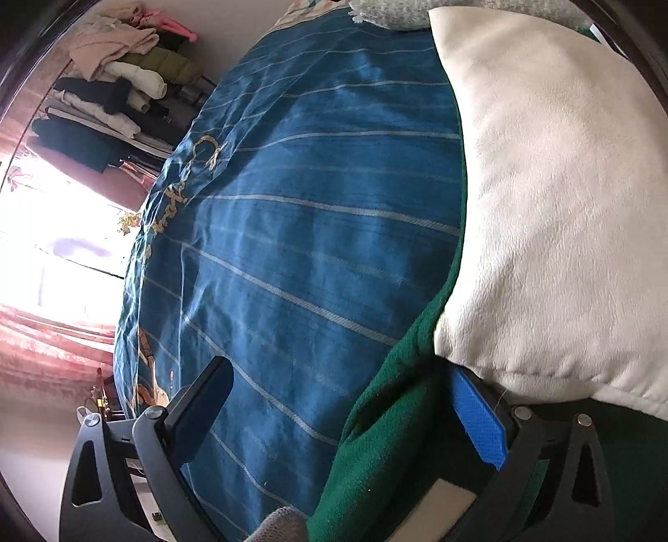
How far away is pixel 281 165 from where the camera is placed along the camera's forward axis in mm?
199

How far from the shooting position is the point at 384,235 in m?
0.135

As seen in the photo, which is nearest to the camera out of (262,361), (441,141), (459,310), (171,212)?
(459,310)

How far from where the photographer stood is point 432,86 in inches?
5.47

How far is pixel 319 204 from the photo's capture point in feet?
0.543

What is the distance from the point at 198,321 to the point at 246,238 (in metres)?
0.087

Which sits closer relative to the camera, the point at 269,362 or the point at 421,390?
the point at 421,390

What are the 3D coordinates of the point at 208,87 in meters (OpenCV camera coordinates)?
(-0.790, -1.208, 1.091)

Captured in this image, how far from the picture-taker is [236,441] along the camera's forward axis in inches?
5.86

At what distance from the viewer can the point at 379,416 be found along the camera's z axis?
10.3 cm

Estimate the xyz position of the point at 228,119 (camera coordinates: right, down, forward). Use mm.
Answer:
(-159, -241, 299)

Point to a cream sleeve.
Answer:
(555, 217)

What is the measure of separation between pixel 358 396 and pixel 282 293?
82mm

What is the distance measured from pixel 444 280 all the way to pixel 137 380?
38.0 centimetres

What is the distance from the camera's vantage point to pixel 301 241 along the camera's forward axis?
0.544ft

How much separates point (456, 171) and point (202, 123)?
0.422 metres

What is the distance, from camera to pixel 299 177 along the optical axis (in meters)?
0.183

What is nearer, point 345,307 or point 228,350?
point 345,307

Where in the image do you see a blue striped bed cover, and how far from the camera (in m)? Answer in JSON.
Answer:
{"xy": [313, 217], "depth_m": 0.165}
